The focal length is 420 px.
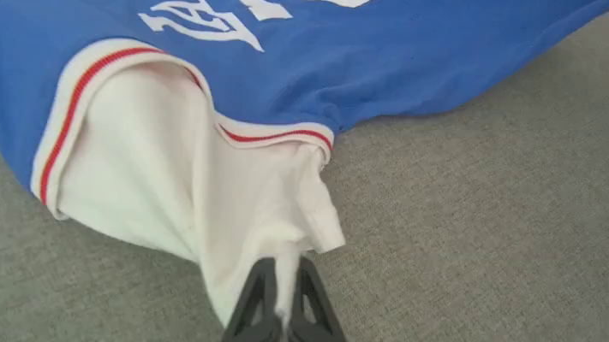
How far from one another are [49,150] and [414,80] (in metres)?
0.193

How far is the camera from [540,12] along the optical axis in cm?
28.3

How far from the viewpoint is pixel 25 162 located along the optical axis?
0.496ft

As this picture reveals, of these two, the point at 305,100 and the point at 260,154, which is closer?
the point at 260,154

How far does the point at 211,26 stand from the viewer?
0.245 m

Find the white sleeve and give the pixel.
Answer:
[231, 201]

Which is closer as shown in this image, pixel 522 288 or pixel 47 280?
pixel 47 280

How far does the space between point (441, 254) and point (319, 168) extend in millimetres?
70

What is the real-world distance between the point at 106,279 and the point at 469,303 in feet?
0.506

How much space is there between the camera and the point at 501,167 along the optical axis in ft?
0.800

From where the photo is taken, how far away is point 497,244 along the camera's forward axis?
211 millimetres

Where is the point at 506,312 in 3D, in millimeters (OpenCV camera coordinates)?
(94, 66, 193)

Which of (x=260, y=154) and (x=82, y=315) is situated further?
(x=260, y=154)

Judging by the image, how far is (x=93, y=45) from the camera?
0.148m

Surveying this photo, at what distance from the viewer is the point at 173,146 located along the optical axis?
14.2 cm

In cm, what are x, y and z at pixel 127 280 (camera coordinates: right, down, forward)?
(-6.6, 4.1, 15.3)

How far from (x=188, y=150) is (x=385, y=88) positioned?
0.135 meters

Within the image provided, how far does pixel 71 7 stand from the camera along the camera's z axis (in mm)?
172
